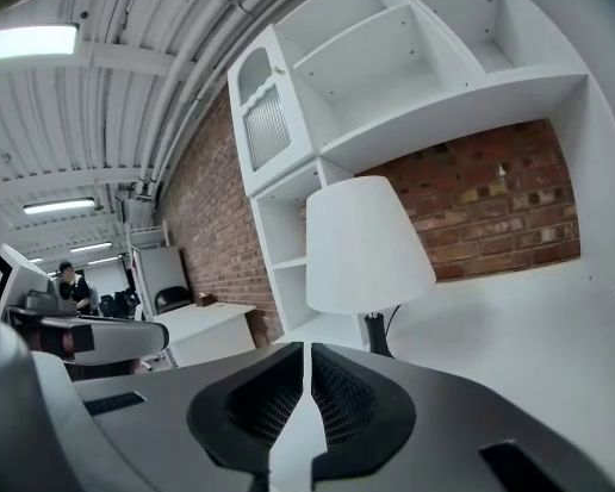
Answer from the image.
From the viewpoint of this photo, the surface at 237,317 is 107.9 cm away.
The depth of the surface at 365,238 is 21.7 cm.
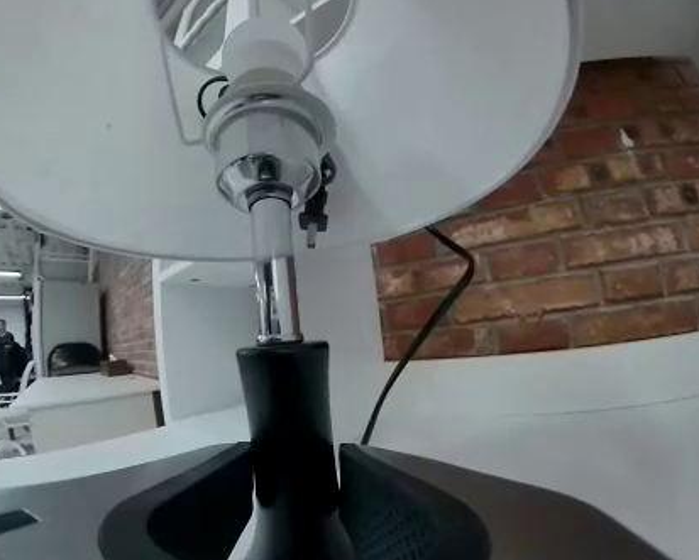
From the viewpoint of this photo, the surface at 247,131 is 9.1 cm away.
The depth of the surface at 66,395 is 53.4 cm.
